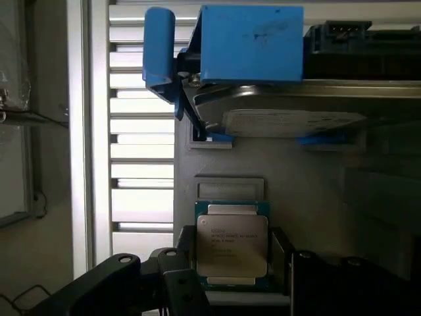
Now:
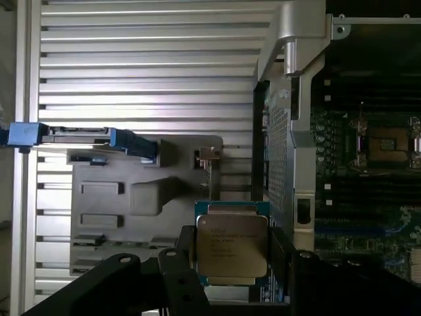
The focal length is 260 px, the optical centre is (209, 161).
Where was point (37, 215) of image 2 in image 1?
[112, 231]
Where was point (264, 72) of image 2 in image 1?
out of view
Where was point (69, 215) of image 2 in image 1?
[166, 232]
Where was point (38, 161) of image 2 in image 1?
[109, 141]
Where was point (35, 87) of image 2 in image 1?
[101, 12]
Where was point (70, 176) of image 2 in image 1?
[167, 166]
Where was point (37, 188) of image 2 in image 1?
[111, 187]
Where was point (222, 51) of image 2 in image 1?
out of view
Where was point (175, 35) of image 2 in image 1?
out of view
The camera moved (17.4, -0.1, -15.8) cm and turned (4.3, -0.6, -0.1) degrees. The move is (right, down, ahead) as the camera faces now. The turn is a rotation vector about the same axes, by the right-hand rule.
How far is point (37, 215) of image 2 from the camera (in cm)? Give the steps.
Same point in image 1: (112, 231)
Lens distortion: small
Without the rotation = (112, 231) rotated by (-4.3, 0.6, 0.1) degrees = (113, 252)
Shift in x = 113 - 37 = 76 px
Pixels from centre = 113 - 209 = -96 px
Depth = (focal length × move right - pixels from centre × move ahead) / shift = (260 × 17.4 - (-96) × (-15.8)) / 76 = (4524 - 1516.8) / 76 = 3007.2 / 76 = 39.6 cm
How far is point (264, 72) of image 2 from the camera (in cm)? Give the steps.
Same point in image 1: out of view, so can't triangulate
Estimated depth ≈ 29.0 cm
